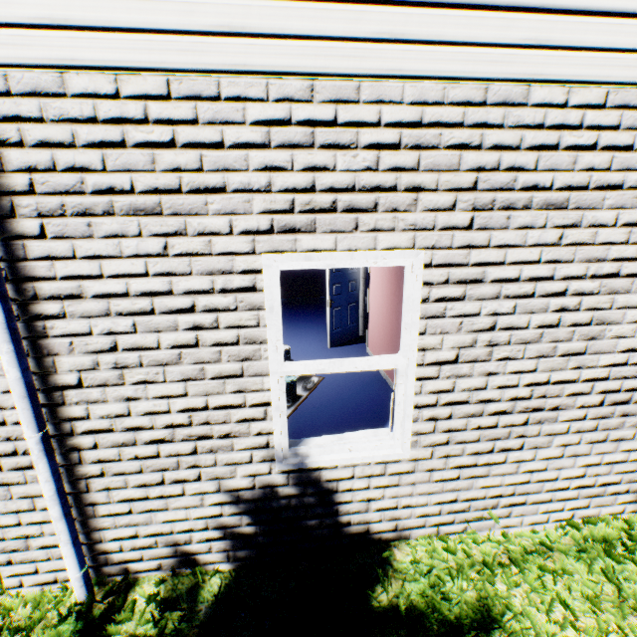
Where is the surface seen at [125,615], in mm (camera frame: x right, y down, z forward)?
(-1358, 2095, 2246)

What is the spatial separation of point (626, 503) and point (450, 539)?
1734mm

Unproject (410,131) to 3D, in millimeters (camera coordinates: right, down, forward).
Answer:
(540, -1095, 1868)

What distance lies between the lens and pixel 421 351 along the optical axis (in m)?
2.27

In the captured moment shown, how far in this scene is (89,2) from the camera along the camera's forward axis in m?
1.55

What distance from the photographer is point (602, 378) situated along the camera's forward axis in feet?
8.23

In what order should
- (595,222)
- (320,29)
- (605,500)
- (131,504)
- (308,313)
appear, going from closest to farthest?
(320,29)
(595,222)
(131,504)
(605,500)
(308,313)

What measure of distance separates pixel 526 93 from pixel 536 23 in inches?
13.3

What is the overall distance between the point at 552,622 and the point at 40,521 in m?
3.65

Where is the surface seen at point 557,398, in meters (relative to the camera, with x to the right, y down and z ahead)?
(1.89, 0.63, 2.51)

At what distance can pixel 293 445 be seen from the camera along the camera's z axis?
260cm

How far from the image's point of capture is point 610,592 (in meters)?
2.38

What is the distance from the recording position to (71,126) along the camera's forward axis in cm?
168

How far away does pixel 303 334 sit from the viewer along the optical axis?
8.38 meters

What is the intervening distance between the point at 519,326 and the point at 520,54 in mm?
1670

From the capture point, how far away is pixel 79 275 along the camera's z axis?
6.17 feet

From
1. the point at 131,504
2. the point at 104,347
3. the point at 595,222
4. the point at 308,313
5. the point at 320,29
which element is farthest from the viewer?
the point at 308,313

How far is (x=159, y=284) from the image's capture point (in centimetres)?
195

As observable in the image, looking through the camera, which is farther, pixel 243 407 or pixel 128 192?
pixel 243 407

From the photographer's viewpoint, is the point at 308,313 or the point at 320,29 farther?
the point at 308,313

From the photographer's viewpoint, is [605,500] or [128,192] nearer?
[128,192]

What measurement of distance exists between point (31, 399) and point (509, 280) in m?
3.16

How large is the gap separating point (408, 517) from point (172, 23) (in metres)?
3.65
